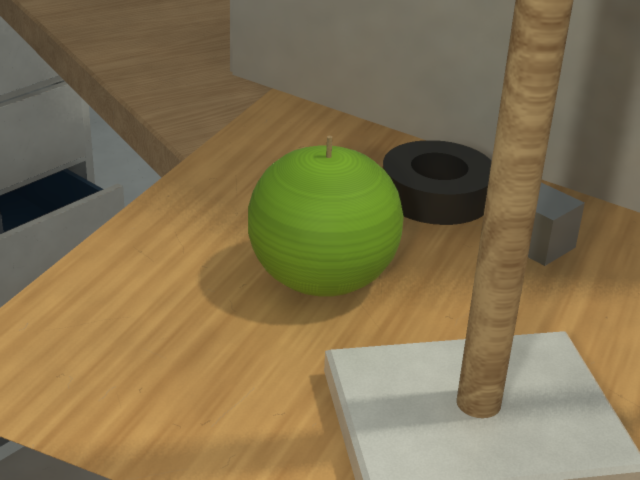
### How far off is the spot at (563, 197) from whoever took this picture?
Roughly 54.4 cm

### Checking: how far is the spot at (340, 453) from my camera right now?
Roughly 41.7 cm

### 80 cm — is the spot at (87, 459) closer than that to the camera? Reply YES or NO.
YES

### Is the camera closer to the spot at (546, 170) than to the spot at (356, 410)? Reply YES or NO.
NO

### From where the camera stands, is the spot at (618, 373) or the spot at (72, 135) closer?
The spot at (618, 373)

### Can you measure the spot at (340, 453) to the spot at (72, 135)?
Roughly 123.9 cm

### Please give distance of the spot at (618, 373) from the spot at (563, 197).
Roughly 11.2 cm

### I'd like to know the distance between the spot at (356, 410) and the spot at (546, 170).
Roughly 25.2 cm

